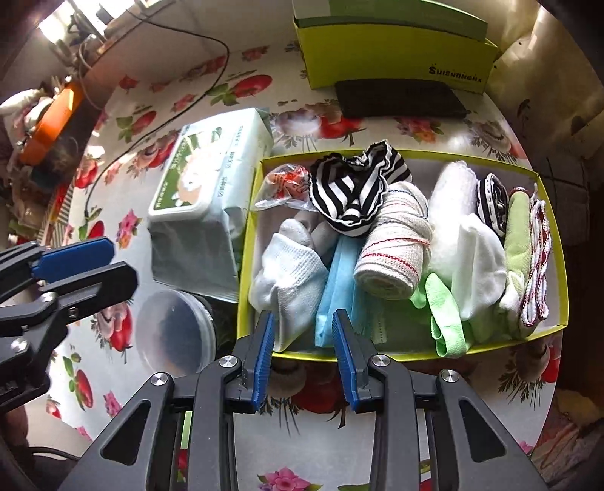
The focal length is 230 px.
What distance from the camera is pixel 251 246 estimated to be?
0.168 metres

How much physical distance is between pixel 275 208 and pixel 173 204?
78 mm

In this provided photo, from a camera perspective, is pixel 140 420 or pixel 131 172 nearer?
pixel 140 420

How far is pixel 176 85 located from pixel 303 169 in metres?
0.451

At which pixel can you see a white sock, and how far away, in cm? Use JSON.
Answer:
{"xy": [288, 264], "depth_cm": 14.1}

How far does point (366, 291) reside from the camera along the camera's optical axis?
0.451 ft

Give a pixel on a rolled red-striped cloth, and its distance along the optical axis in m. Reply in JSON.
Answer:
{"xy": [392, 250], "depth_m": 0.119}

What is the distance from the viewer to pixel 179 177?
6.13 inches

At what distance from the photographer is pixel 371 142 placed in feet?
0.683

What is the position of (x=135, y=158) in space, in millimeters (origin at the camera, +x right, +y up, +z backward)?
(-283, 167, -294)

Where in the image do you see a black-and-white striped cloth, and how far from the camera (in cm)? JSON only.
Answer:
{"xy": [355, 185], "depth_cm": 15.1}

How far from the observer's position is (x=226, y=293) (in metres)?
0.165

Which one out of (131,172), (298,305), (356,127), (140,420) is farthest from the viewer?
(131,172)

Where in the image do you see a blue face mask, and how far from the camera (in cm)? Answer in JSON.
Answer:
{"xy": [335, 279], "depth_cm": 14.0}

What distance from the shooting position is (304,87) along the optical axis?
0.842ft

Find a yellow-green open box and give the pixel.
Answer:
(551, 211)

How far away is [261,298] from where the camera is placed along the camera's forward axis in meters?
0.143

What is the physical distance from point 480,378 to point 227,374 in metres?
0.194

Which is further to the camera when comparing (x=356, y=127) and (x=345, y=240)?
(x=356, y=127)

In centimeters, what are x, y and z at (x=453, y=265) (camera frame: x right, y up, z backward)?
(9.8, -0.6, -12.7)

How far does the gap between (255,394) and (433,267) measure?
0.128 meters

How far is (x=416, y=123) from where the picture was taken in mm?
207
